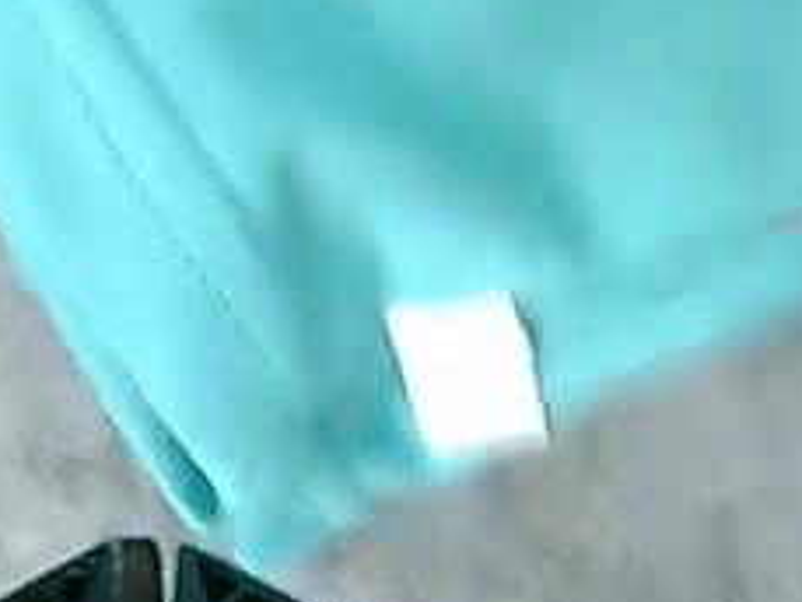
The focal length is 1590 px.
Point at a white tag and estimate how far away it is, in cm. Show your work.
Position in the image: (467, 376)
Opposite edges: (451, 303), (487, 457)
Span in the image = √((487 - 451)² + (457 - 303)²) = 158 px
Physical span ≈ 1.9 cm
Depth = focal length · physical span / span in the image = 1590 · 1.9 / 158 = 19.1 cm
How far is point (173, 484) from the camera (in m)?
0.19
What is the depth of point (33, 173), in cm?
18.8
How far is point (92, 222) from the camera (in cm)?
18.8
